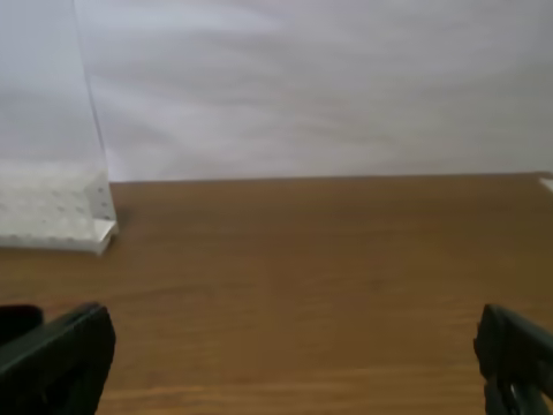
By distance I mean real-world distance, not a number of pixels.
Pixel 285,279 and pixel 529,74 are 513 millimetres apart.
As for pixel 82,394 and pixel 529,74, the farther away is pixel 529,74.
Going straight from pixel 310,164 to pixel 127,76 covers 302 millimetres.
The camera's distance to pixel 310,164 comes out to 626 millimetres.
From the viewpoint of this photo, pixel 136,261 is 428 millimetres away.
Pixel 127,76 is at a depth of 544 millimetres.
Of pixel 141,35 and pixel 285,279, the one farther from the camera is pixel 141,35.
